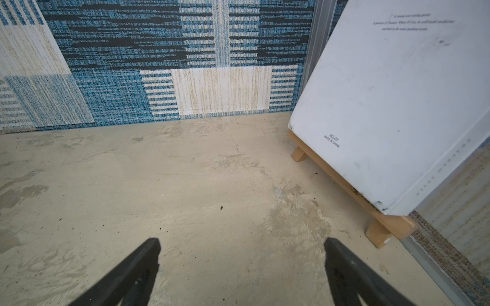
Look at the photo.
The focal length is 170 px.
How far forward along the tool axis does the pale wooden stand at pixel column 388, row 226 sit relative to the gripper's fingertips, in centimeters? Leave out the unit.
6.4
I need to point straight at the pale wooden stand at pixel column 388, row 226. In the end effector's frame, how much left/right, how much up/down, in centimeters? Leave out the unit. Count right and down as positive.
(+14.9, +5.5)
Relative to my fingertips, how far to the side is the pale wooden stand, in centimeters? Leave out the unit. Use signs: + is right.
+14.9
